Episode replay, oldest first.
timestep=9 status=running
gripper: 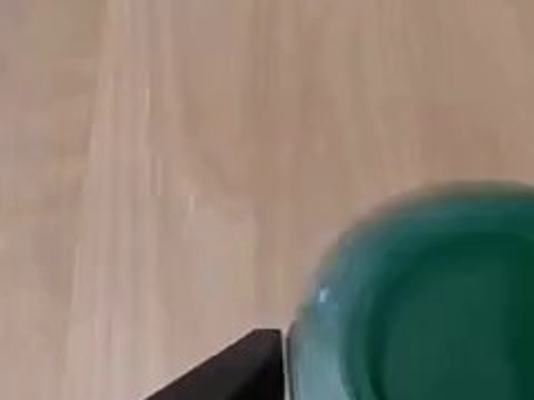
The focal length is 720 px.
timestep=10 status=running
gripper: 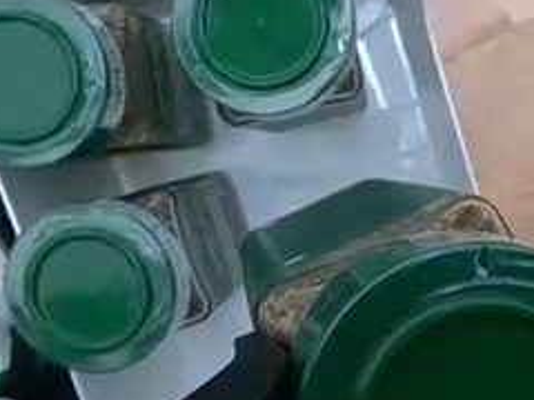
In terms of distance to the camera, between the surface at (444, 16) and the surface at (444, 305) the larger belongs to the surface at (444, 16).
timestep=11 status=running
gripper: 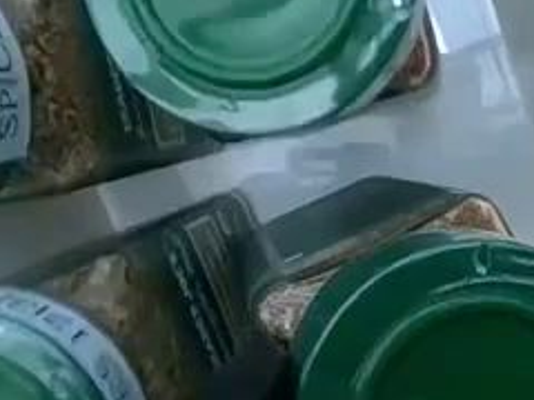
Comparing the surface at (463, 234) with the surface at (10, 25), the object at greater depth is the surface at (10, 25).
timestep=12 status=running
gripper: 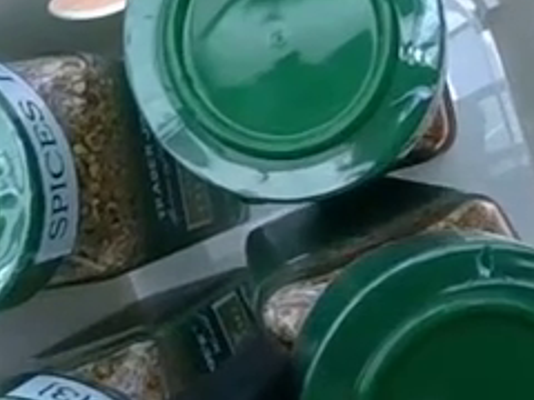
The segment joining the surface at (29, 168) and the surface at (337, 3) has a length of 5.0 cm.
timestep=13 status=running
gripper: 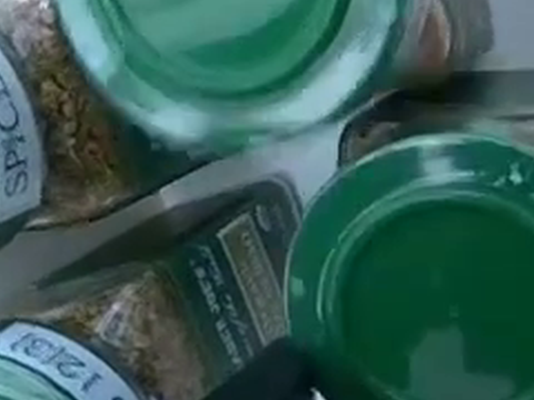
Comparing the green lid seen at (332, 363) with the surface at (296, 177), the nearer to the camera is the green lid seen at (332, 363).
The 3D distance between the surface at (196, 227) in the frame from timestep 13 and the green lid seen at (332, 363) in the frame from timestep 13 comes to 8.1 cm.
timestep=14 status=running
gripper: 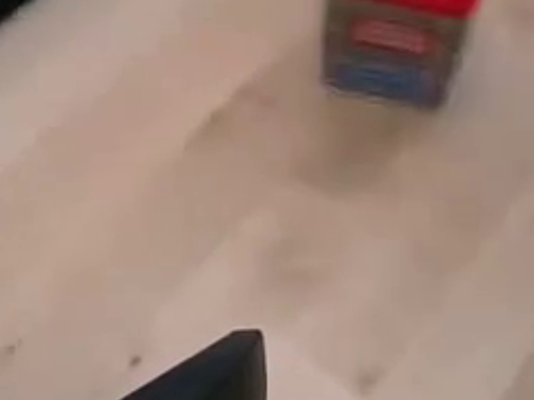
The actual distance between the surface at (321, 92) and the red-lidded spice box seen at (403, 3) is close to 8.3 cm.
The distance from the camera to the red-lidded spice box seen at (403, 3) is 28.9 cm.
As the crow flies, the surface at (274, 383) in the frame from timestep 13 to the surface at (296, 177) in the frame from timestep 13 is 12.0 cm.
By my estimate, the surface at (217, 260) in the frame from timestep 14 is 32.8 cm from the camera.
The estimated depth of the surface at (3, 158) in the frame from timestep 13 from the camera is 10.7 cm.
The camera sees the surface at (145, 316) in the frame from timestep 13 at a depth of 13.3 cm.
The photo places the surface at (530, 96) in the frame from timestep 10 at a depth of 27.5 cm.
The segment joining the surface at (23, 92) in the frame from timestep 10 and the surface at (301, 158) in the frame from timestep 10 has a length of 12.5 cm.
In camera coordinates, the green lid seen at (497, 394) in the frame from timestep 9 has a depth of 6.7 cm.
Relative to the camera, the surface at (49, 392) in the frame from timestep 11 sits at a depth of 10.6 cm.
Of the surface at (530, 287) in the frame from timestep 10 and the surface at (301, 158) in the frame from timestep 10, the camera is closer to the surface at (530, 287) in the frame from timestep 10.
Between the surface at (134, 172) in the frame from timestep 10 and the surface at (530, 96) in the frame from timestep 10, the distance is 15.8 cm.
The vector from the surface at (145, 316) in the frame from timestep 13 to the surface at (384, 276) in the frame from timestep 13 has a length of 6.1 cm.
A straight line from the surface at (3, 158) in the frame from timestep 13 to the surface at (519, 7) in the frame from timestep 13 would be 12.6 cm long.
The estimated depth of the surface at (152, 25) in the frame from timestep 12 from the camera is 9.9 cm.
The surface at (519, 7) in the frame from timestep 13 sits 17.3 cm from the camera.
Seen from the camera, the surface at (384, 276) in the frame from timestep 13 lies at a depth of 8.5 cm.
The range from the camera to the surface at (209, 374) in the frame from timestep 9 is 9.1 cm.
